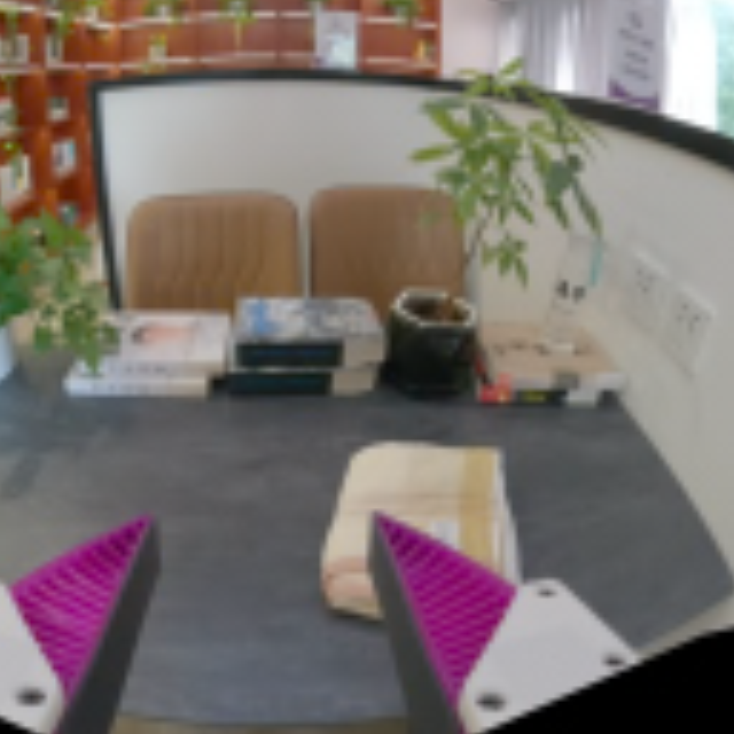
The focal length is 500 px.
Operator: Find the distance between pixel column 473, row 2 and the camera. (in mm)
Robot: 3828 millimeters
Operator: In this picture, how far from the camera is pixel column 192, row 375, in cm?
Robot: 66.1 centimeters
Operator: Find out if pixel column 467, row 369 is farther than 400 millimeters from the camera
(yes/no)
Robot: yes
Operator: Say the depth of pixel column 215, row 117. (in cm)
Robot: 143.7 centimeters
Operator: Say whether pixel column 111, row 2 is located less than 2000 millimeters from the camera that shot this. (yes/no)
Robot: no
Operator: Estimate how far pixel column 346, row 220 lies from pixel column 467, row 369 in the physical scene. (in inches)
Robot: 23.9 inches
